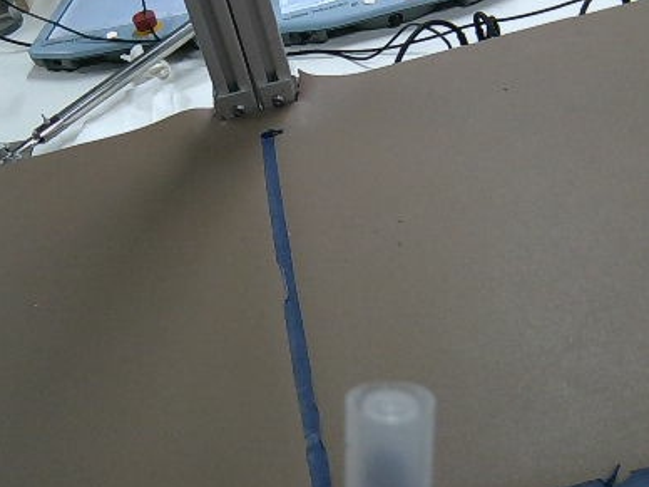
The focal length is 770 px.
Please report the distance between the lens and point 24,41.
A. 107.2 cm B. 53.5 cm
A
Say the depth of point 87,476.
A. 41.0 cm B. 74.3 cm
A
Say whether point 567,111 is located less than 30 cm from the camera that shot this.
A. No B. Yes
A
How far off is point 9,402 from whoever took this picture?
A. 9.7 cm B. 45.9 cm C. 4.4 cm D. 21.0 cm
B
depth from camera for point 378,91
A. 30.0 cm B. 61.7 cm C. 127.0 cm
B
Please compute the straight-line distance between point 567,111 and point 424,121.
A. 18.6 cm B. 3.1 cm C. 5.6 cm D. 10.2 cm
D
